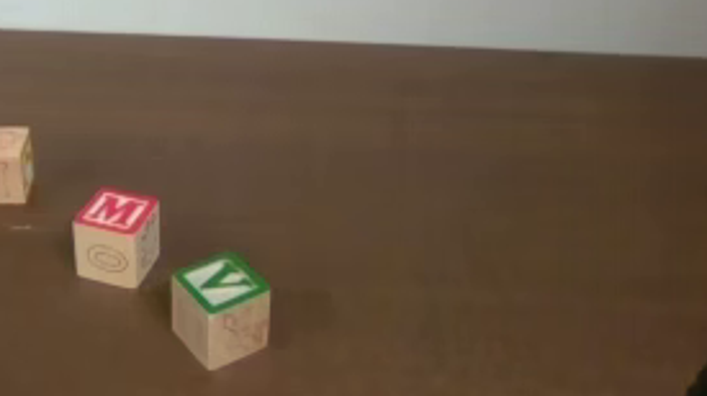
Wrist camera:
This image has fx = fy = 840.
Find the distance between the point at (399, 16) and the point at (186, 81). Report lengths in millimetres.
about 169 mm
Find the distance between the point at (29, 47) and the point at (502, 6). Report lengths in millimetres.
about 344 mm
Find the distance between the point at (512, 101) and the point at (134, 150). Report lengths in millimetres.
about 251 mm
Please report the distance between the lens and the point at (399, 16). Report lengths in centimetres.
about 61.5 cm
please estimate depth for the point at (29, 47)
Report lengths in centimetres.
about 57.2 cm
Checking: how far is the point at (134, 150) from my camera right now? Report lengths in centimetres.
about 46.7 cm
